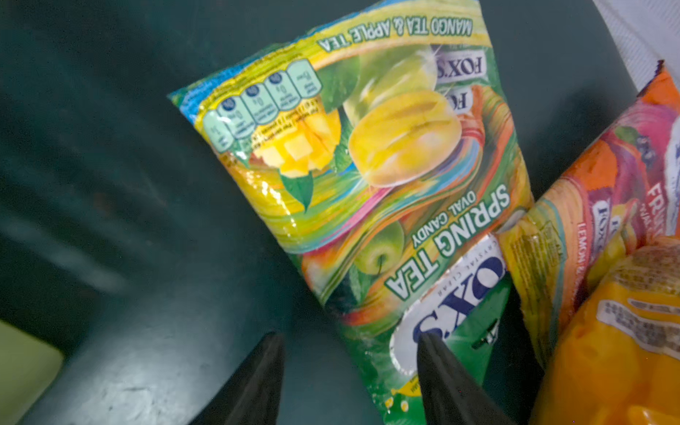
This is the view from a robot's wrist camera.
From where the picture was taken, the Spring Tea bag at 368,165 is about 9.2 cm away.
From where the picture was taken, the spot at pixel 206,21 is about 9.7 cm away.
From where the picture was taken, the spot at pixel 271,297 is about 10.8 cm away.
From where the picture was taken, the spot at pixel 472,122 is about 10.3 cm away.
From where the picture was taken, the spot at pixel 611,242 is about 12.4 cm away.
